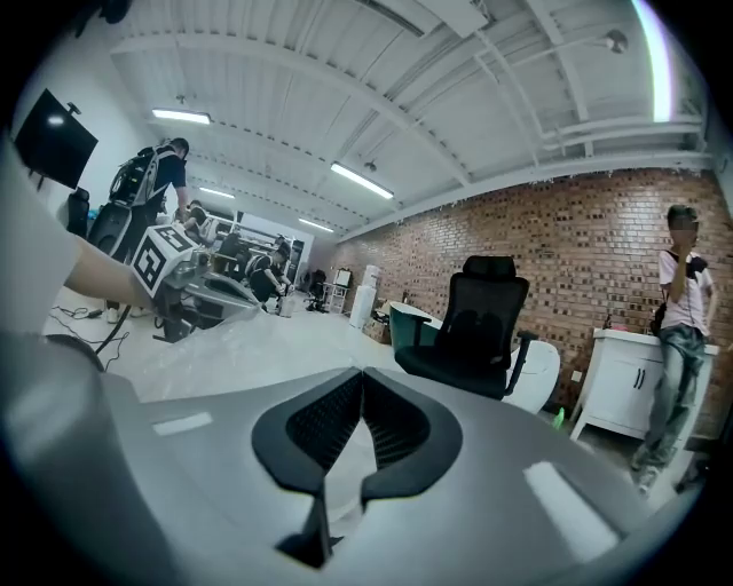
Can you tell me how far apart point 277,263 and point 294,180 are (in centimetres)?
234.5

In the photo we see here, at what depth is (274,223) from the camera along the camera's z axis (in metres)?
5.517

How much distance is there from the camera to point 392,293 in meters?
3.227

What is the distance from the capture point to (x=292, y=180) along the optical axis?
361.5 centimetres

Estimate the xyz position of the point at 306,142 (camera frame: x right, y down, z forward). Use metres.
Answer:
(-0.995, -2.467, 2.336)

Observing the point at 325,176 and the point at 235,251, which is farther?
the point at 325,176

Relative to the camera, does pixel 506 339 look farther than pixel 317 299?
No

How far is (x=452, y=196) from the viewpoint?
246.6cm

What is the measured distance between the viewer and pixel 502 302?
0.881 metres

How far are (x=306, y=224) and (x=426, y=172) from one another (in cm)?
464.2

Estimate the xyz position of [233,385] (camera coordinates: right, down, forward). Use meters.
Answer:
(-0.740, 0.548, 0.753)

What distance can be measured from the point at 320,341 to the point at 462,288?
165.7 cm

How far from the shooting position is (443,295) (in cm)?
229.2

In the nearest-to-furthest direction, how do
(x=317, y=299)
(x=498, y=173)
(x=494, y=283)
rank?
(x=494, y=283) < (x=498, y=173) < (x=317, y=299)

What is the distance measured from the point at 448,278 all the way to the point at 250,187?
223.92 inches

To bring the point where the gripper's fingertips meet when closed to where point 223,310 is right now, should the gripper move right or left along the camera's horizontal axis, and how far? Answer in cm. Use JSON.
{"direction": "left", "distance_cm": 17.6}

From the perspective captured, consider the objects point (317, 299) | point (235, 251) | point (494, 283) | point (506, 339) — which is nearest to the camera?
point (506, 339)

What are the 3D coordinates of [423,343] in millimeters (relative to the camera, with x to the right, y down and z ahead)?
(581, 563, 1634)

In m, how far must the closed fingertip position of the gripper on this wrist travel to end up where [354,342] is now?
2.324

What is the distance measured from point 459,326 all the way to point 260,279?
280.3 cm

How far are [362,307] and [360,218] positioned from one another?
2948mm

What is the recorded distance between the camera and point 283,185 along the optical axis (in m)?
3.858

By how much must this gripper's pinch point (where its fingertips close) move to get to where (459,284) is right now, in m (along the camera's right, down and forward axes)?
(0.677, -0.076, 1.026)

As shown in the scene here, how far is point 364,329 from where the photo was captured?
3012mm

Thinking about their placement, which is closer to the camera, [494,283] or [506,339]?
[506,339]

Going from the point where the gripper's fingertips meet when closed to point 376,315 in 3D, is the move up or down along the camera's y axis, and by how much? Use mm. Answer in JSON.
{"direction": "down", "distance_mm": 407}

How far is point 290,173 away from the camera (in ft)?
10.975
